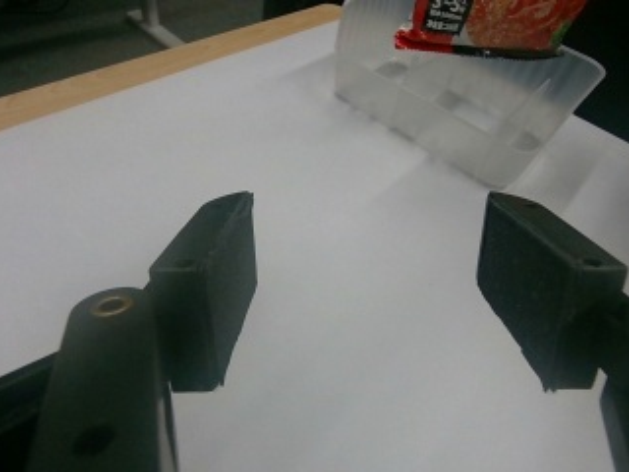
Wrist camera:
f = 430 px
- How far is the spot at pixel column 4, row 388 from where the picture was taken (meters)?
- 0.065m
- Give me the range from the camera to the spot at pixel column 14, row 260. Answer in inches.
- 11.4in
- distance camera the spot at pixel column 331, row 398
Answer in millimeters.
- 254mm
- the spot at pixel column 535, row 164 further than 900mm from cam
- nope
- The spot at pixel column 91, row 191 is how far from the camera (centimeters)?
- 33.5cm
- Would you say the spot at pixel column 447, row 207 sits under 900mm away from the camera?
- yep
